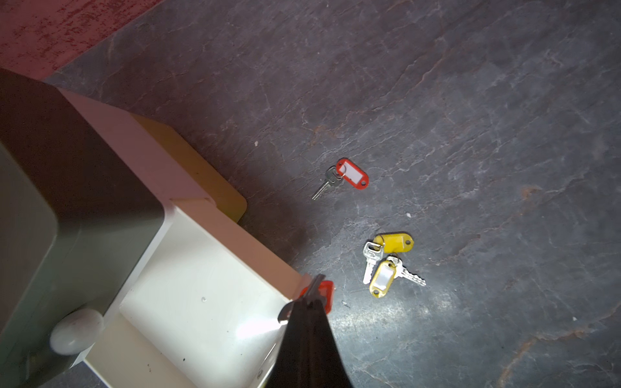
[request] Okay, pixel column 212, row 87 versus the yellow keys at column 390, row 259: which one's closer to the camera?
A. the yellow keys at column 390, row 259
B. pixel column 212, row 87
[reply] A
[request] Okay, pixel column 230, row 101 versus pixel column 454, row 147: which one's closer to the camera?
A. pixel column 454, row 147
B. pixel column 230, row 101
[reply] A
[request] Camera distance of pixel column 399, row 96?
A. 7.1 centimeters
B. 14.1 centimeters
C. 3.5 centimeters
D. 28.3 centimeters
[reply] D
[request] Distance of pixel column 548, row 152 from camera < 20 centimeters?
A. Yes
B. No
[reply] B
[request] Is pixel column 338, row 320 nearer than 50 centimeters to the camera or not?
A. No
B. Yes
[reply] B
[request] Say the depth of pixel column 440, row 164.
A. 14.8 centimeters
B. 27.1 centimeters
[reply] B
